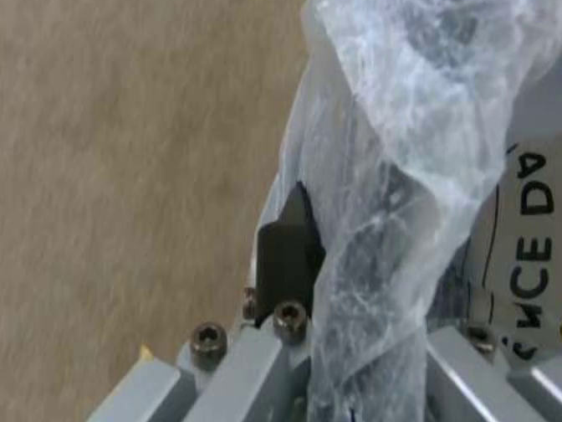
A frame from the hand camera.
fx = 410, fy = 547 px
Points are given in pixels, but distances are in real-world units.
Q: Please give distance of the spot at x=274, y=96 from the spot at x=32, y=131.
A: 267mm.
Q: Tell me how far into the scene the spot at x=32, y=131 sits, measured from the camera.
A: 440mm.
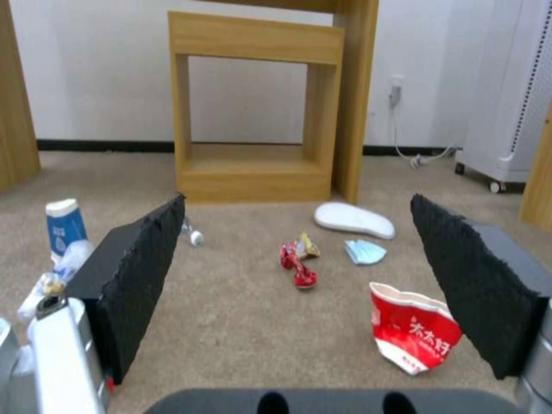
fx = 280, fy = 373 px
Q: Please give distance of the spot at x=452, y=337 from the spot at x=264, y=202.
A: 722mm.
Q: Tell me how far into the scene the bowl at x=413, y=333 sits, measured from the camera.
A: 509mm.
